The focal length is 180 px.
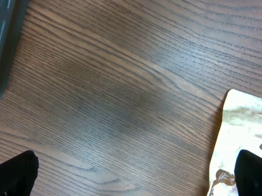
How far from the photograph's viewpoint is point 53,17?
203 mm

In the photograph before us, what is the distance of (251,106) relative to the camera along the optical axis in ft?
0.711

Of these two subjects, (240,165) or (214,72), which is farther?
(214,72)

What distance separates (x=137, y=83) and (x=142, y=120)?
0.160 feet

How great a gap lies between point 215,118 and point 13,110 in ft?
0.858

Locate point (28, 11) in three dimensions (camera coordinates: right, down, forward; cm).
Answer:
(-11.7, -10.0, 20.3)

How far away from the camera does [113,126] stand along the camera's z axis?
229mm

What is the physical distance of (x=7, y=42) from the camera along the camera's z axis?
193 mm

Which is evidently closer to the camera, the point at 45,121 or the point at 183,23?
the point at 183,23

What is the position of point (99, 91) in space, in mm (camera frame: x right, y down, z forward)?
(-39, -8, 220)

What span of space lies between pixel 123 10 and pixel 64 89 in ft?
0.385

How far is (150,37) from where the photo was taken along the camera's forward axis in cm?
20.4

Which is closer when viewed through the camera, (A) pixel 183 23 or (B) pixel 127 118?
(A) pixel 183 23

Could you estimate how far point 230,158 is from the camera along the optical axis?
0.079m

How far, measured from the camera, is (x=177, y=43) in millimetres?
204

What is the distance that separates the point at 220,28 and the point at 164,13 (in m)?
0.066

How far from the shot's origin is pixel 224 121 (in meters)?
0.221

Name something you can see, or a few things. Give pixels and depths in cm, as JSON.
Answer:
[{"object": "beige snack pouch", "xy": [261, 128], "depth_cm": 22.1}]
